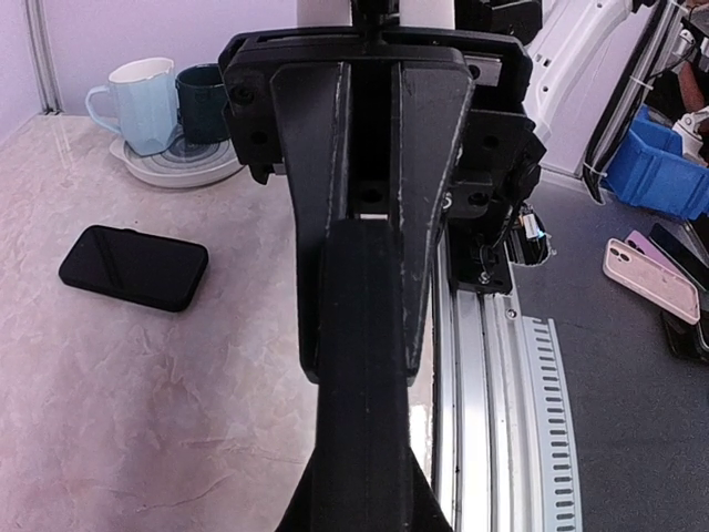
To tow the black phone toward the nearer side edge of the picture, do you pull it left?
yes
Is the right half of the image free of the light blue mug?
yes
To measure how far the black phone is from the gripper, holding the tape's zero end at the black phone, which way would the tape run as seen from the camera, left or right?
right
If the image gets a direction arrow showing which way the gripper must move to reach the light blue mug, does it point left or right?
left
